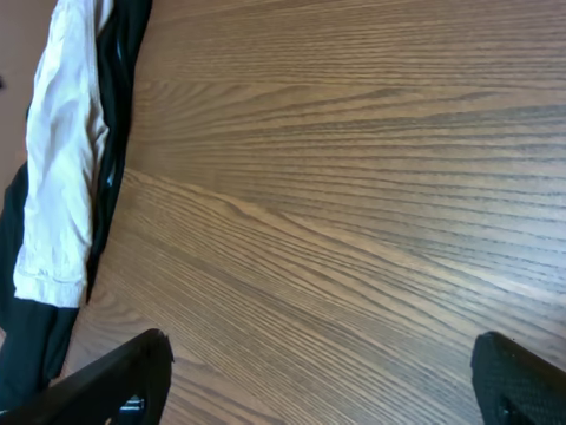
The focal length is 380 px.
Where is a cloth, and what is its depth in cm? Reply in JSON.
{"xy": [66, 128], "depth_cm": 50.6}
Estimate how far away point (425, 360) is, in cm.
25.6
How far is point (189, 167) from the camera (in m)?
0.438
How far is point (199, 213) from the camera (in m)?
0.413
